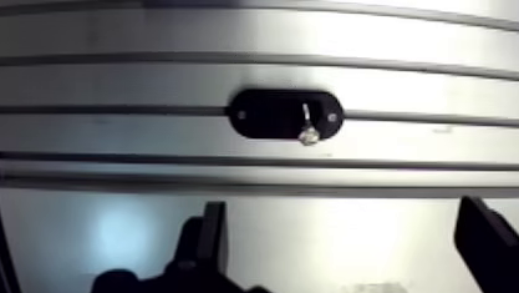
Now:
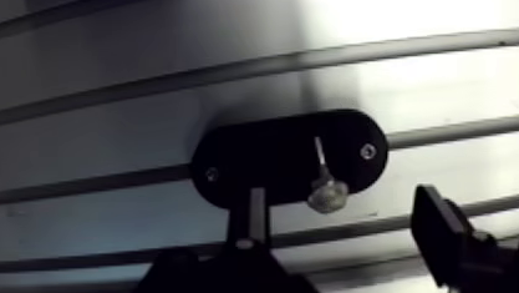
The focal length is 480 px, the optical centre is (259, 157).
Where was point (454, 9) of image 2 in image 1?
[398, 47]
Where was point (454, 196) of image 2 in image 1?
[379, 154]
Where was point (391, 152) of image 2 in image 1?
[345, 120]
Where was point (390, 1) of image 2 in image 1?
[361, 36]
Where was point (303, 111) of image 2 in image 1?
[300, 88]
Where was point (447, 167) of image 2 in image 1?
[376, 135]
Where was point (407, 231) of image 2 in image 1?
[347, 170]
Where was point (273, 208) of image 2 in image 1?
[272, 140]
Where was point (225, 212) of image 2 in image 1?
[244, 138]
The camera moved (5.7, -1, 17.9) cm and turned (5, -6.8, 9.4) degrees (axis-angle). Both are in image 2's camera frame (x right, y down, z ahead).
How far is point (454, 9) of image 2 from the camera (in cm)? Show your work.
Same point in image 1: (398, 47)
Lens distortion: too large to triangulate
Depth: about 22.8 cm
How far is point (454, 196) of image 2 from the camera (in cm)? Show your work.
Same point in image 1: (379, 154)
Lens distortion: too large to triangulate
Depth: about 26.2 cm
